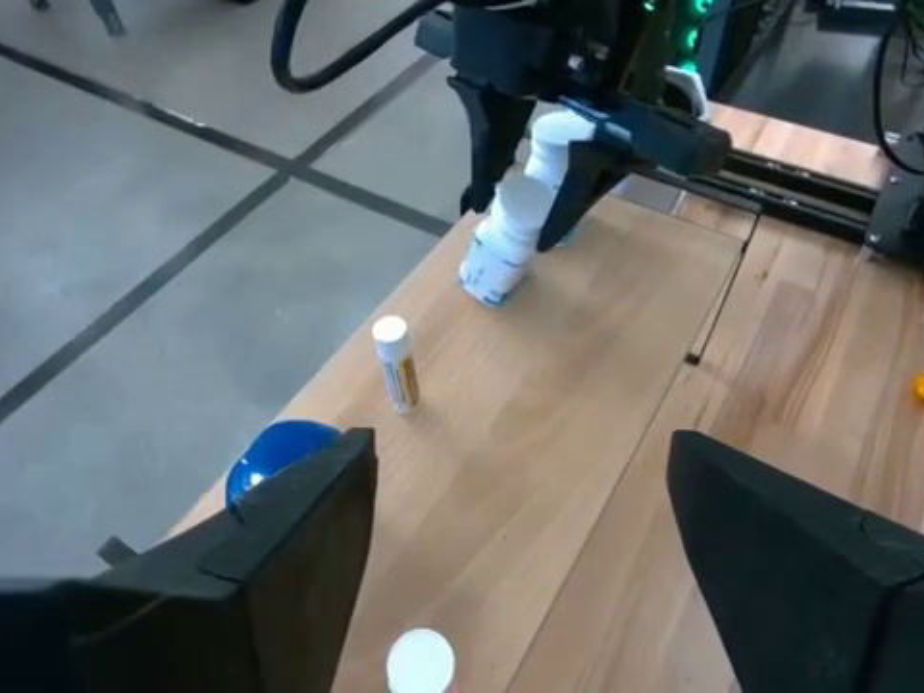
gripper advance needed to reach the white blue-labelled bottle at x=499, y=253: 30.6 centimetres
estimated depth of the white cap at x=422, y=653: 24.2 centimetres
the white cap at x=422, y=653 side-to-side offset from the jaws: Left by 3.3 centimetres
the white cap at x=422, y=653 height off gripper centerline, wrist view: Down by 13.8 centimetres
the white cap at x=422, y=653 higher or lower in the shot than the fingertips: Lower
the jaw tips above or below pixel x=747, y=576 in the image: Above
